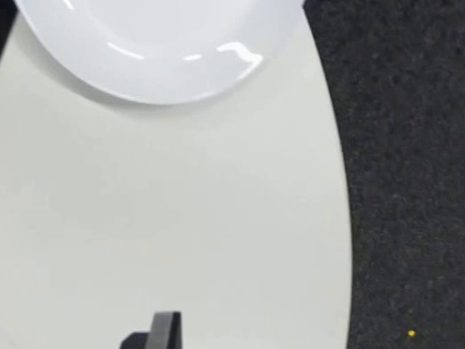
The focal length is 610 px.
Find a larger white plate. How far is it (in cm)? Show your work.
Pixel: (161, 14)
Edges: (28, 21), (298, 21)
Size in the image = 298 − 28 = 270 px
Physical size ≈ 17.0 cm
Depth = focal length × physical size ÷ size in the image = 610 × 17.0 ÷ 270 = 38.4 cm
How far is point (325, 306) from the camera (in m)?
0.510
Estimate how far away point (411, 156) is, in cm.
126.1
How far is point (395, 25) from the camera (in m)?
1.144
